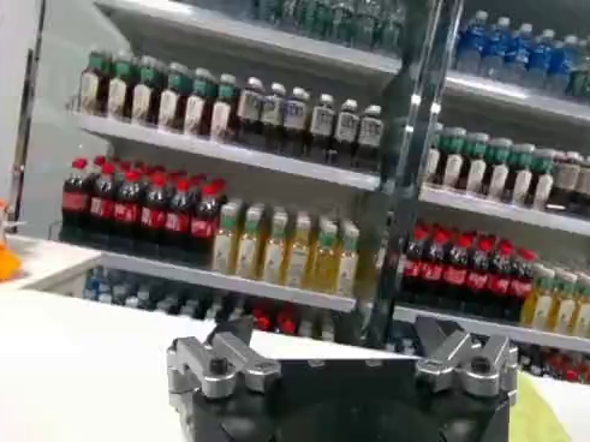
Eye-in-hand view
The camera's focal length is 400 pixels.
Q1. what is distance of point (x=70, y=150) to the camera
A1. Close to 1458mm.

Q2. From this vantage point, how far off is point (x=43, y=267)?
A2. The depth is 733mm.

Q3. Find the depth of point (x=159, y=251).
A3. 1149mm.

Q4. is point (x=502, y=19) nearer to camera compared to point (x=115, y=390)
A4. No.

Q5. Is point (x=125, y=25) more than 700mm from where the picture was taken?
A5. Yes.

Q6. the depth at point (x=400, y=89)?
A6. Point (x=400, y=89) sits about 1132mm away.

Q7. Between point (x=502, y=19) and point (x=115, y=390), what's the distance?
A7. roughly 1488mm

